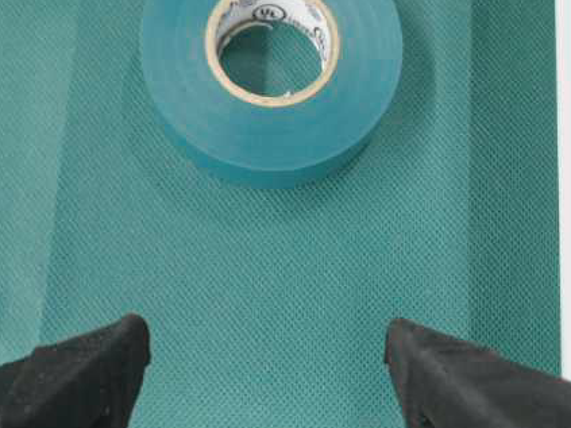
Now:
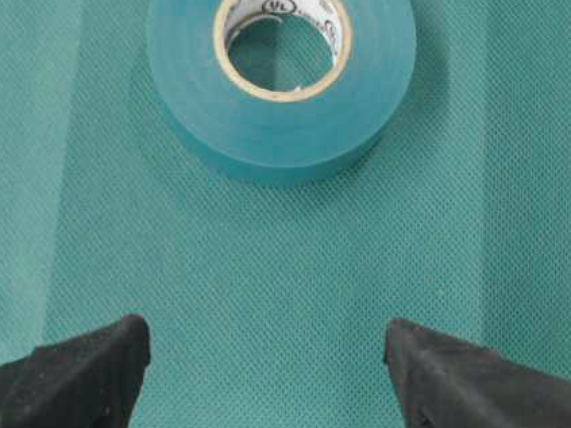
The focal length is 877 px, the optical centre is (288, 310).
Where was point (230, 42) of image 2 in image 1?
[221, 48]
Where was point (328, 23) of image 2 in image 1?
[317, 30]
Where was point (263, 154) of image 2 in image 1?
[255, 157]
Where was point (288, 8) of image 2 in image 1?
[278, 16]
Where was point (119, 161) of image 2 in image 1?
[114, 165]
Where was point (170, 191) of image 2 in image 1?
[164, 194]
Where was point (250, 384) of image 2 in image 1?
[243, 381]
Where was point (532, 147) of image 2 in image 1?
[516, 150]
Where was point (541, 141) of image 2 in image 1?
[525, 143]
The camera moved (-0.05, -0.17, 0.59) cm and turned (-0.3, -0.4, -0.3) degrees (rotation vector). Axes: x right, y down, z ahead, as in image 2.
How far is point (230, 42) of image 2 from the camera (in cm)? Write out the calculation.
Same point in image 1: (221, 48)
Lens distortion: small
Without the rotation = (221, 48) rotated by (0.3, 0.4, 0.3) degrees = (228, 43)
Parallax in x = 228 - 230 = -2 px, too small to triangulate
Estimated depth ≈ 24.8 cm
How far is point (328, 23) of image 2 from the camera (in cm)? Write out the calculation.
Same point in image 1: (317, 30)
Lens distortion: small
Without the rotation = (317, 30) rotated by (0.3, 0.4, 0.3) degrees = (325, 25)
Parallax in x = 325 - 328 = -3 px, too small to triangulate
Estimated depth ≈ 24.6 cm
